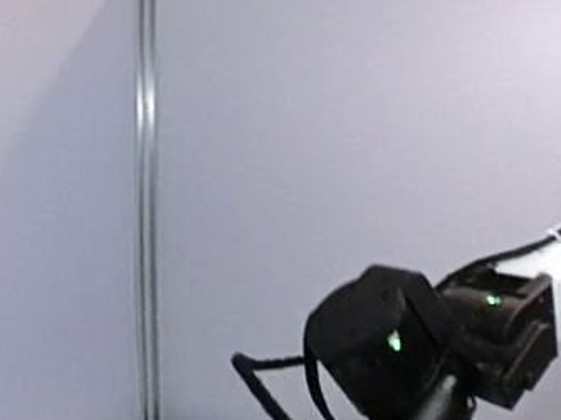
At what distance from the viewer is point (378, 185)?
85.0cm

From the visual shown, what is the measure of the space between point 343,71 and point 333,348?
647 millimetres

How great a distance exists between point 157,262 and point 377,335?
80.1 centimetres

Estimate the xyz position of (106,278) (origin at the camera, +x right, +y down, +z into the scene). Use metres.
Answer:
(-0.296, 0.115, 0.941)

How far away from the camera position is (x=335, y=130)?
34.52 inches

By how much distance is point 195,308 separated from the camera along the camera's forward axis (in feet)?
3.27

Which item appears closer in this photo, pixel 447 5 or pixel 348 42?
pixel 447 5

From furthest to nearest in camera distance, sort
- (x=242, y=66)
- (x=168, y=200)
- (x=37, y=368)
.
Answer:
(x=168, y=200) → (x=242, y=66) → (x=37, y=368)

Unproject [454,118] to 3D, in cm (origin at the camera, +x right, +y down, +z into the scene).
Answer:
(25.2, -13.3, 80.0)

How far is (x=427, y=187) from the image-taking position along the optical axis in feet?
2.69

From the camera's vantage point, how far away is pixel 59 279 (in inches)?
33.10

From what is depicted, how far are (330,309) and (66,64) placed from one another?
2.331 feet

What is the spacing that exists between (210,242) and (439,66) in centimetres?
47.6

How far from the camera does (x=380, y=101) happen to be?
0.84 m

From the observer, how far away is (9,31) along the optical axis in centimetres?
73.6

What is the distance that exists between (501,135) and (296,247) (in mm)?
360

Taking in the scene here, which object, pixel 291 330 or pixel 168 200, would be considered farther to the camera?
pixel 168 200

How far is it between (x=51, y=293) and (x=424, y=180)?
58.5 cm

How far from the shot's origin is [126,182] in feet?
3.24

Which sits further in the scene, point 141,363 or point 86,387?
point 141,363

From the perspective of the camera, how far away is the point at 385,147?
84.5 cm

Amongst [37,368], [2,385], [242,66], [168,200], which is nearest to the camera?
[2,385]

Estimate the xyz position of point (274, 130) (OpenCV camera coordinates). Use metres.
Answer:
(-0.008, -0.128, 0.920)
